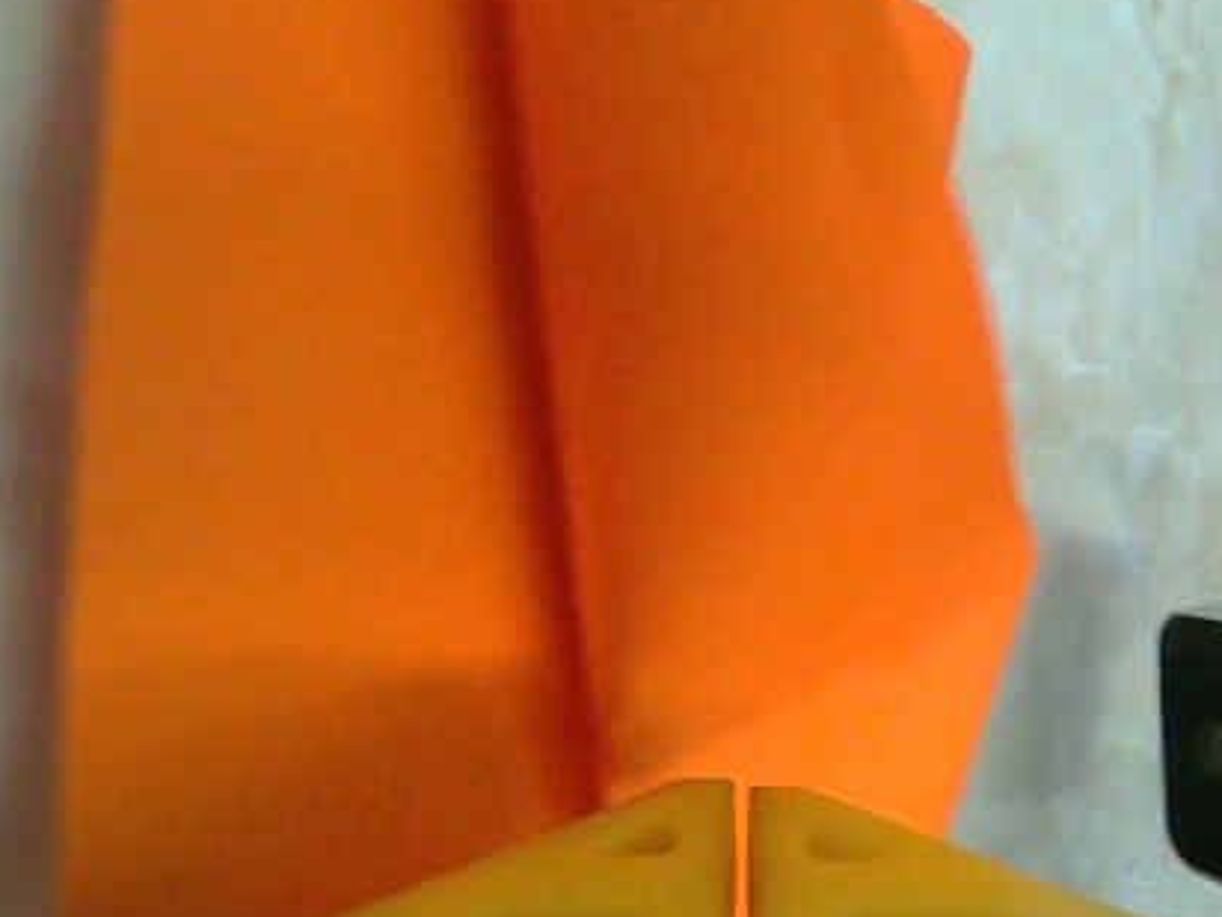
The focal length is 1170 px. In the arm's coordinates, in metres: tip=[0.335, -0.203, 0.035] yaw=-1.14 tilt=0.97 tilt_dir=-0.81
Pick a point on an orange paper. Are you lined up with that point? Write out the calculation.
Orange paper: at (547, 452)
Going straight down, the gripper lands at: (614, 790)
Offset right in the picture ≈ -0.003 m
Offset up in the picture ≈ 0.030 m
Picture right, in the arm's axes = (cos(yaw), sin(yaw)) = (cos(-1.14), sin(-1.14)) = (0.418, -0.909)
Picture up, in the arm's axes = (-sin(yaw), cos(yaw)) = (0.909, 0.418)
Move = offset right · picture right + offset up · picture up = -0.003 · (0.418, -0.909) + 0.030 · (0.909, 0.418) = (0.026, 0.015) m
New position = tip + move = (0.335, -0.203) + (0.026, 0.015) = (0.361, -0.188) m
Length of the move = √(0.026² + 0.015²) = 0.030 m
Lined up (within 0.02 m)? 0.030 ≥ 0.02, so no
